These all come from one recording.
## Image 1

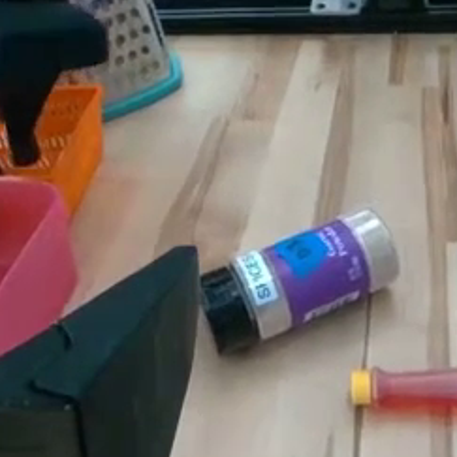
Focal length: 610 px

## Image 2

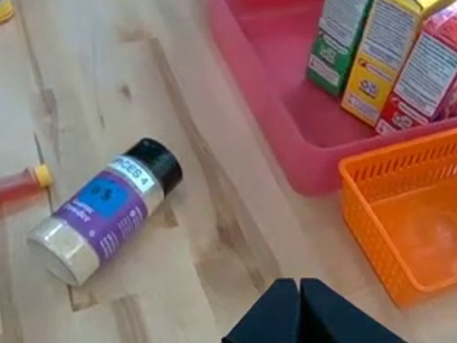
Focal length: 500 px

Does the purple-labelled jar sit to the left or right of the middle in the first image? right
